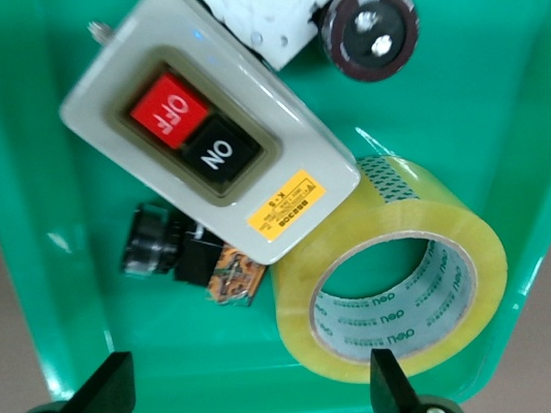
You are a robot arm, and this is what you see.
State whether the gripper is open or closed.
Open
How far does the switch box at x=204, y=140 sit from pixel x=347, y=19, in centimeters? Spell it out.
Six centimetres.
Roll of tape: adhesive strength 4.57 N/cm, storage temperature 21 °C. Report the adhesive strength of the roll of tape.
The adhesive strength of the roll of tape is 4.57 N/cm.
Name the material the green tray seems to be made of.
Plastic
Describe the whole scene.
A green tray holds a grey switch box with red and black buttons, a roll of yellowish tape, and some smaller parts, including a dark round piece at the top and a black component beside the box. Two dark gripper fingers reach in from the bottom edge of the view.
